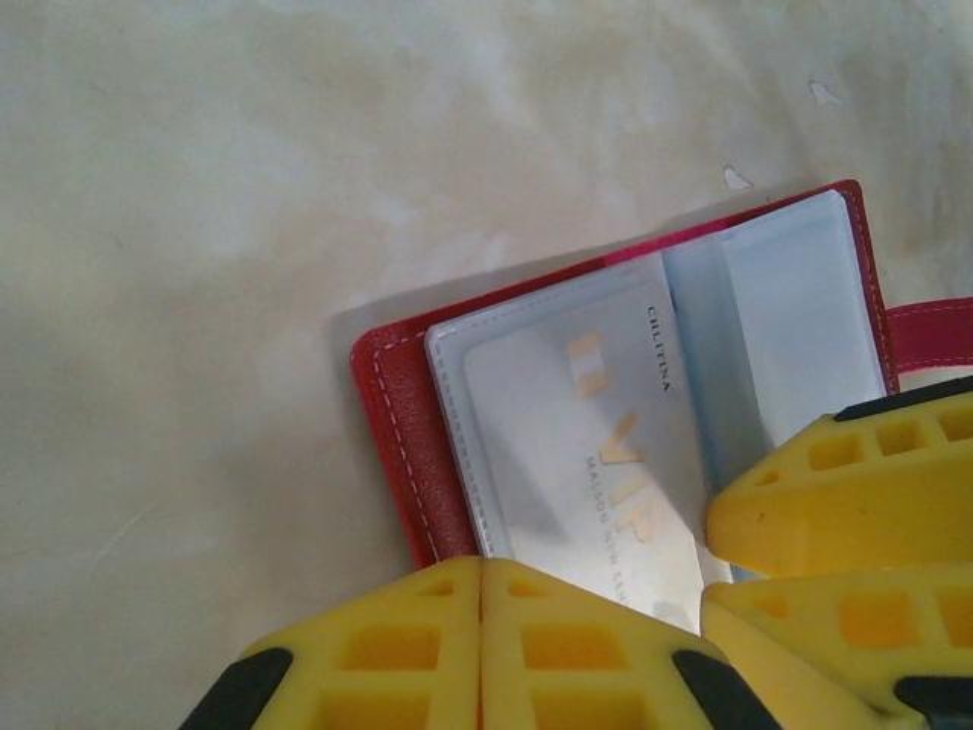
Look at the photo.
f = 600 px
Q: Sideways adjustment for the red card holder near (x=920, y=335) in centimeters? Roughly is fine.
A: Right: 14 centimeters
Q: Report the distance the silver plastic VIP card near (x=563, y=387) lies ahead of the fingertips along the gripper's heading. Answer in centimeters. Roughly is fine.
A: About 3 centimeters
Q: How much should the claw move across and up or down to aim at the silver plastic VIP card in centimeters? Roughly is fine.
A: Right: 2 centimeters, then up: 2 centimeters
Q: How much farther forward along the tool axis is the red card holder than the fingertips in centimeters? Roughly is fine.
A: About 10 centimeters
